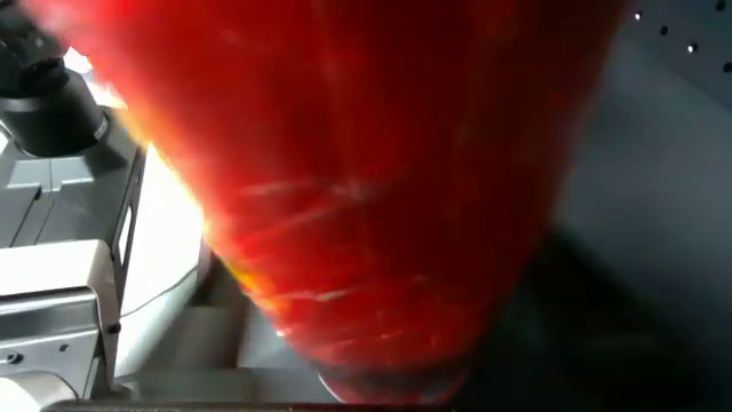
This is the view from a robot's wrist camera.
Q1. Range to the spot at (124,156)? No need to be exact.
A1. The spot at (124,156) sits about 0.42 metres away.

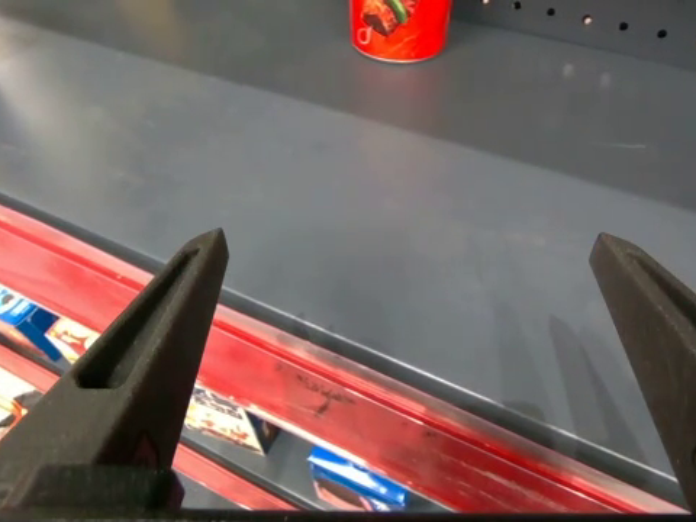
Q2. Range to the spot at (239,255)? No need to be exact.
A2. The spot at (239,255) sits about 0.23 metres away.

